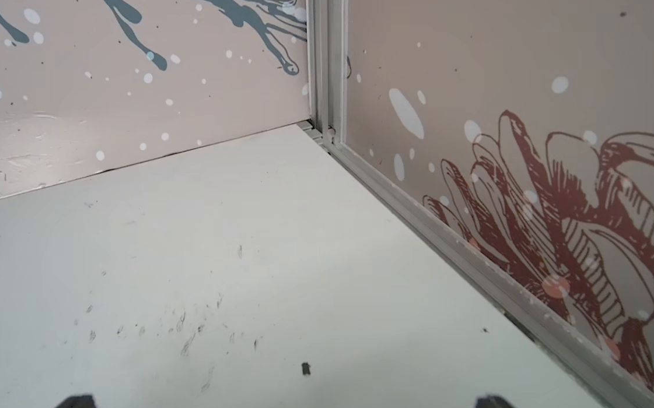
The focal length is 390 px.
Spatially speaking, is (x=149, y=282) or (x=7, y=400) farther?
(x=149, y=282)

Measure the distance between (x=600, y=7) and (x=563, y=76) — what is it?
0.136 feet

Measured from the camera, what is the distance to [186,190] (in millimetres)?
389

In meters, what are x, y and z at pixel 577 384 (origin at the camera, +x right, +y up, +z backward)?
(0.136, -0.093, -0.239)

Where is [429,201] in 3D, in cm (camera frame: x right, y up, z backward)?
(10.6, 0.3, -43.8)

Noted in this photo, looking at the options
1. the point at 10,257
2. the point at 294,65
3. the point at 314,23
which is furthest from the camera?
the point at 294,65

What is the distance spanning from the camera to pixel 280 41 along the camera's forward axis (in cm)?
51.8

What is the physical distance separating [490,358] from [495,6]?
231mm

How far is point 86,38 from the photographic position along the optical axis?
0.405 metres

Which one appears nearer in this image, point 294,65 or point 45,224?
point 45,224

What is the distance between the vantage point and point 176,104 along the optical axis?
479mm

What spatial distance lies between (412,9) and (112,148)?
37.0 cm

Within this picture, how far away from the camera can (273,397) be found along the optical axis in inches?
8.82

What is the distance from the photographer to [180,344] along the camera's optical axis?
0.814 ft

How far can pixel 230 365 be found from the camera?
0.781 feet

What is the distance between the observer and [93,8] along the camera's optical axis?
0.398m

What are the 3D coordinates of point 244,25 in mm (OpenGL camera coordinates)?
(-108, 214, -488)

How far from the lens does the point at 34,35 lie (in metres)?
0.380

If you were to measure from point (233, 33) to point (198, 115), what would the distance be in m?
0.108

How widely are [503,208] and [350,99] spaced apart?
0.245 metres

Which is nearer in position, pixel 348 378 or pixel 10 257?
pixel 348 378

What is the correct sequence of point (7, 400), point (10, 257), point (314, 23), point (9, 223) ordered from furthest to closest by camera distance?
point (314, 23) > point (9, 223) > point (10, 257) > point (7, 400)

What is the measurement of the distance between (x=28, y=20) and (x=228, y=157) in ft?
0.814
